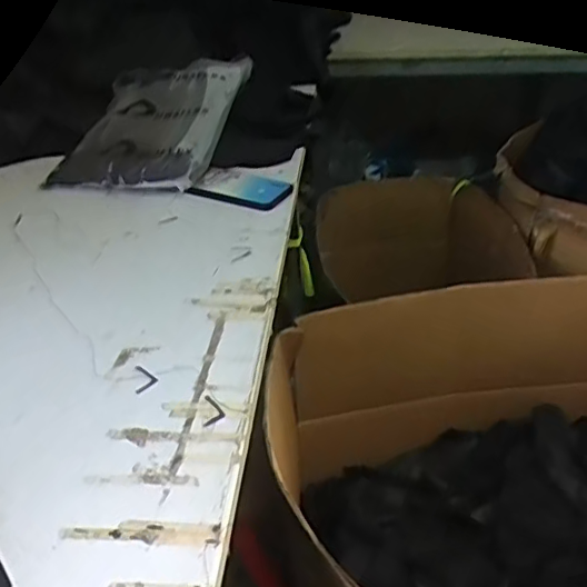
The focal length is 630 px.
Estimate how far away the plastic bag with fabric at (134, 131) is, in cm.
103.4
